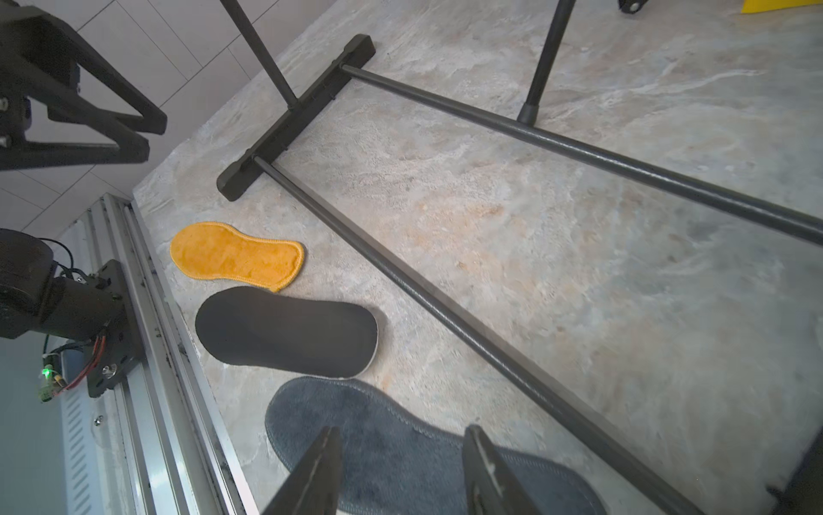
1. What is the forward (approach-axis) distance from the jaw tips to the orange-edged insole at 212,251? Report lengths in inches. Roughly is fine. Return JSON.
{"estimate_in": 12}
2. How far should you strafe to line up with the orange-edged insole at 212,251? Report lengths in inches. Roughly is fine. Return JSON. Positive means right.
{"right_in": -10}
